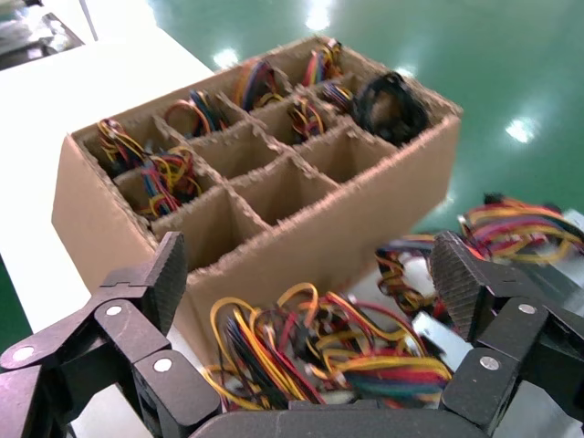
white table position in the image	(30, 137)
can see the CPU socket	No.
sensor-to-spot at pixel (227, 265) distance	34.1 cm.
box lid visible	No.
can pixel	No can in view.
